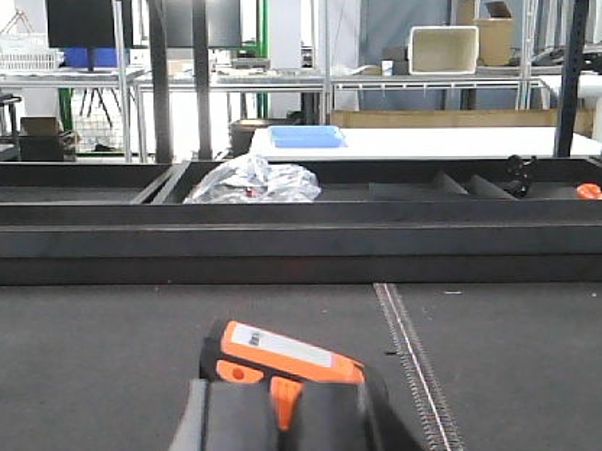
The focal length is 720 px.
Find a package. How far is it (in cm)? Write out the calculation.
Pixel: (243, 179)
Endpoints: (204, 178), (316, 178)
Apparent size = 316 - 204 = 112 px
True size ≈ 27.3 cm
Depth = focal length · true size / apparent size = 720 · 27.3 / 112 = 175.5 cm
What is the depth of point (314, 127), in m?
2.485
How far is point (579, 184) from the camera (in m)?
1.892
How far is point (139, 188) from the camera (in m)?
1.892
